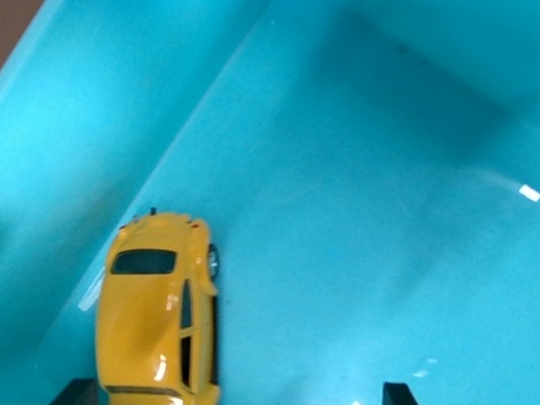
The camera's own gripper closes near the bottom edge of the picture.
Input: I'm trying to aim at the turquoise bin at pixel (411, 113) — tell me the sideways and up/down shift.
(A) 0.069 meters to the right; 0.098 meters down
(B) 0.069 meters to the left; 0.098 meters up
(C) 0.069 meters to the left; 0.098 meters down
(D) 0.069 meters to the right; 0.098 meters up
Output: (D) 0.069 meters to the right; 0.098 meters up
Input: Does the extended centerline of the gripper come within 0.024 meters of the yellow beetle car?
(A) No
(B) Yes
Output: (A) No
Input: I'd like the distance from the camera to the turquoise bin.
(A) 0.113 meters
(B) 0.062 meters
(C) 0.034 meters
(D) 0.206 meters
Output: (D) 0.206 meters
